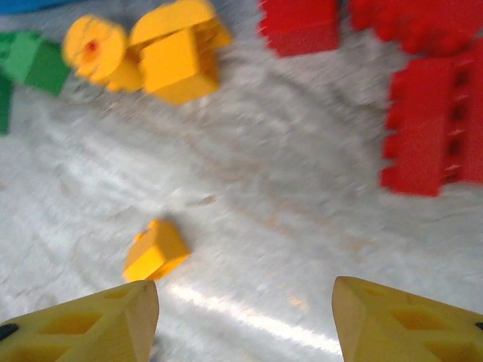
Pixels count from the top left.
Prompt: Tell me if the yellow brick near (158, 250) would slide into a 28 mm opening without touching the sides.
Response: Nope

